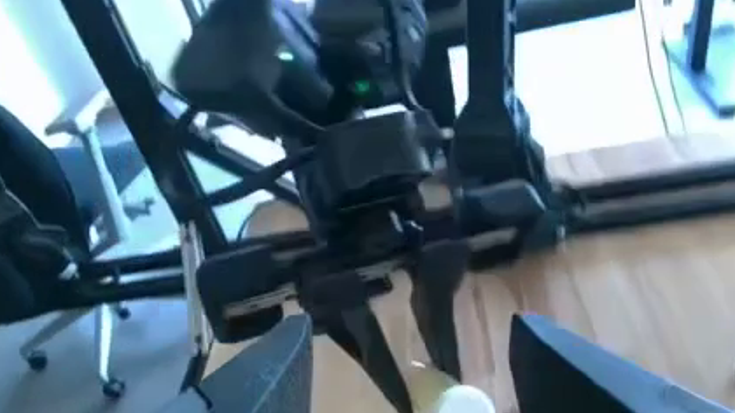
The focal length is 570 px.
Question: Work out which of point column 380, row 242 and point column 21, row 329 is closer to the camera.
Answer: Point column 380, row 242.

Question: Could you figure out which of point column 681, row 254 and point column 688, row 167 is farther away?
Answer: Point column 688, row 167.

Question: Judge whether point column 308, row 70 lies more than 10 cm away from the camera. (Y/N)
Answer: Y.

